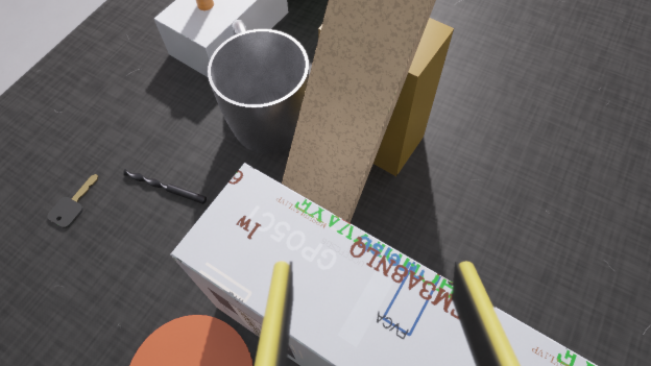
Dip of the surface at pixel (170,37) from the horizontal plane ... 90°
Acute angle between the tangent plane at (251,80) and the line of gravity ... 7°
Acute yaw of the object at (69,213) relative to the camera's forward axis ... 30°
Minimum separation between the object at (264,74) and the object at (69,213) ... 117mm
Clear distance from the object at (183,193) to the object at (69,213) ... 22mm
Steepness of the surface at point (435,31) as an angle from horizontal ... 0°
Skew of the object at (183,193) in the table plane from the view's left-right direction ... 20°
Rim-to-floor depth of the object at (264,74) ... 71mm
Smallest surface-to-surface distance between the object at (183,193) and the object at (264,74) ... 54mm
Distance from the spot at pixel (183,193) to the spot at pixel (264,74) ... 123mm
